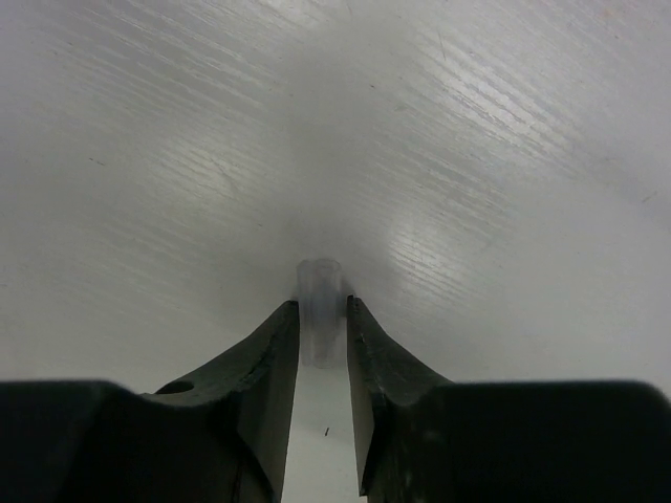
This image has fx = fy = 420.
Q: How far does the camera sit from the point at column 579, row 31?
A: 114 millimeters
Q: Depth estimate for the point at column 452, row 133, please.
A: 126 millimeters
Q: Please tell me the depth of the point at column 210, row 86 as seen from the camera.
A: 119 millimeters
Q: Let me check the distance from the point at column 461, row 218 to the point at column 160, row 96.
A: 101 millimeters
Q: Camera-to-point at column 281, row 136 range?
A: 126 millimeters
